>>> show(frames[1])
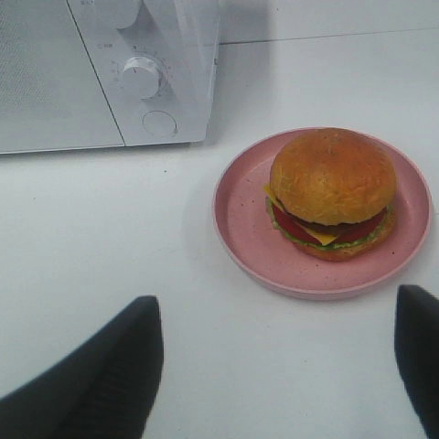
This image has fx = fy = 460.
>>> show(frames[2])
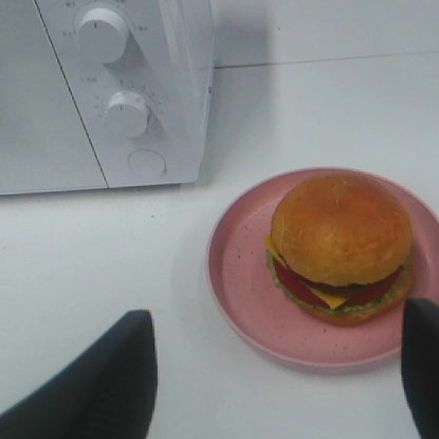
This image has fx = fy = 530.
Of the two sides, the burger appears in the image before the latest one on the right.
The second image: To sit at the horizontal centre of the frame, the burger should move left.
